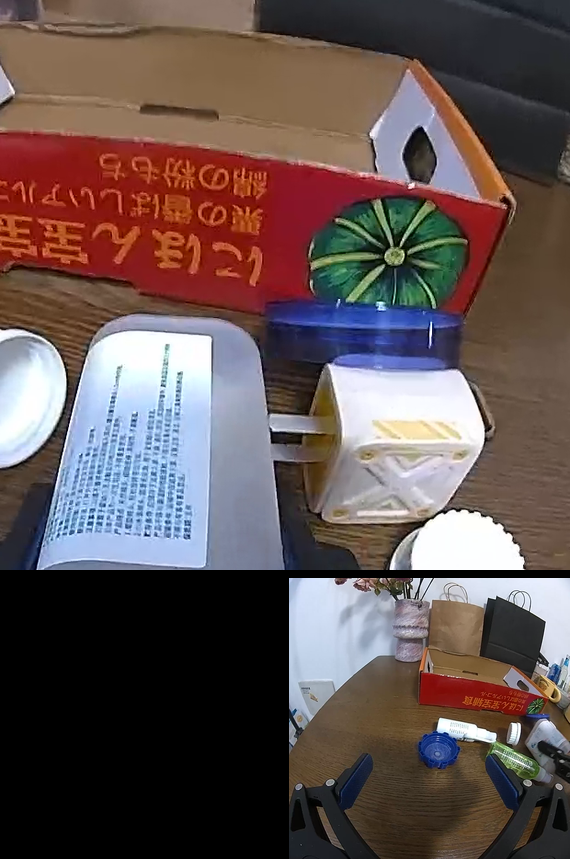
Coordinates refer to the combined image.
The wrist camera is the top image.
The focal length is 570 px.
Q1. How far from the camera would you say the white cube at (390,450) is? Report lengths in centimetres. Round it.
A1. 14 centimetres

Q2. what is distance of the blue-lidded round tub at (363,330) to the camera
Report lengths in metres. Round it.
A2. 0.16 metres

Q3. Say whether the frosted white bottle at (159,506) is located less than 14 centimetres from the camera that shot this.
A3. Yes

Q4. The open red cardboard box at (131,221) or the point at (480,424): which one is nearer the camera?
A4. The point at (480,424)

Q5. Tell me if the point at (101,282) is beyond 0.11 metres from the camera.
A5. Yes

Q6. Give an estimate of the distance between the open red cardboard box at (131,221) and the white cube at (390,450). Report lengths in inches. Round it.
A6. 5 inches

